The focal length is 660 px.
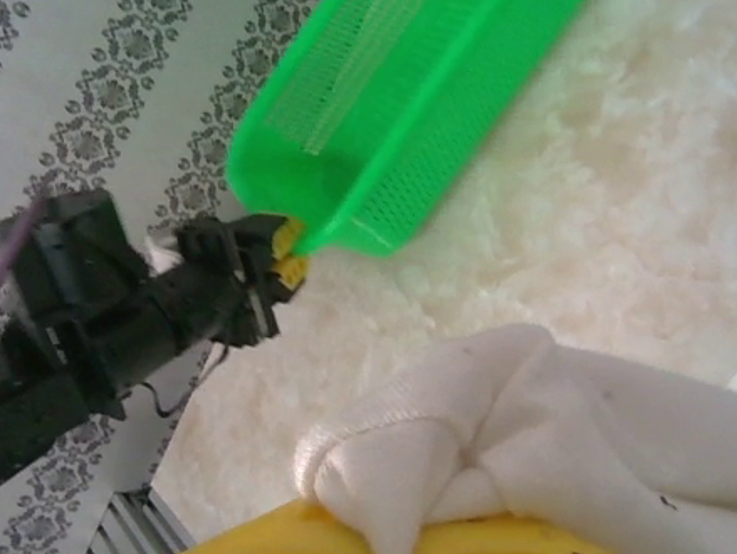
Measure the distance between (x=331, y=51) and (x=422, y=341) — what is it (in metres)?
0.325

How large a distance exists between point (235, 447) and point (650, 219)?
1.502 feet

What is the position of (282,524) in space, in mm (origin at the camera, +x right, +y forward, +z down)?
(-10, 78, 29)

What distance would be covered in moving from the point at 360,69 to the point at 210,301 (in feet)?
1.180

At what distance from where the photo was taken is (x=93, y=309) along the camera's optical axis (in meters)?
0.394

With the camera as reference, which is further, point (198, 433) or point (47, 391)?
point (198, 433)

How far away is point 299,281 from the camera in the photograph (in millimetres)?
528

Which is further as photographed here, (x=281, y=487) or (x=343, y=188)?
(x=343, y=188)

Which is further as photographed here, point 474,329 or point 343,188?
point 343,188

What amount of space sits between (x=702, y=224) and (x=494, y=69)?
20.4 cm

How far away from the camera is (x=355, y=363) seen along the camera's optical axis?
60.4 centimetres

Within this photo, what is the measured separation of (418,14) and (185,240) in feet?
1.274

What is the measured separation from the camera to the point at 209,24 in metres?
0.741

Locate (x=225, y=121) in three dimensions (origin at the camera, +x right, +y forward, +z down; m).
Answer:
(-0.168, 0.783, -0.184)

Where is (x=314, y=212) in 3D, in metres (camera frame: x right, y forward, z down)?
(-0.054, 0.670, -0.066)

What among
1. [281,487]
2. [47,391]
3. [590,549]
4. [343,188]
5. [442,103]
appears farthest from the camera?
[343,188]

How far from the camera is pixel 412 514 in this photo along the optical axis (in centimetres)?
7.6

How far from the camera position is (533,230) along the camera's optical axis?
0.517 meters

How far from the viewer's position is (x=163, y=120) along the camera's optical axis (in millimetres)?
738

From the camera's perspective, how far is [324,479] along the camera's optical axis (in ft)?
0.255

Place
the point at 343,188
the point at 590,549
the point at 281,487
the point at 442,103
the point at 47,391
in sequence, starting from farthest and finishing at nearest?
the point at 343,188 > the point at 281,487 > the point at 442,103 > the point at 47,391 > the point at 590,549

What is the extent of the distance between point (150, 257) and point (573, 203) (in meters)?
0.342

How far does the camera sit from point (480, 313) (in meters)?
0.526
